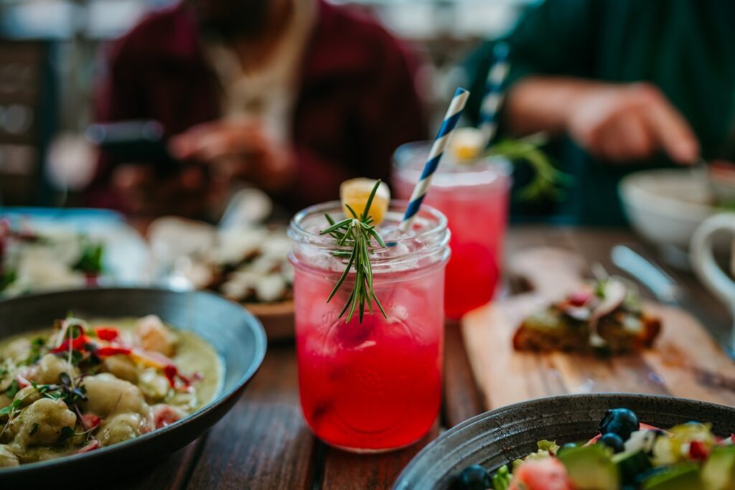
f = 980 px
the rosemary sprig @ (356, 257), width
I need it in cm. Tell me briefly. About 2.6 cm across.
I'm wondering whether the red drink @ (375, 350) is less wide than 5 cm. no
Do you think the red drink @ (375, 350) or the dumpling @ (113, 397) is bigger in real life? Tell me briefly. The red drink, by longest dimension.
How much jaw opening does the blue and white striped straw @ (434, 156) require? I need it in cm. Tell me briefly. 0.7 cm
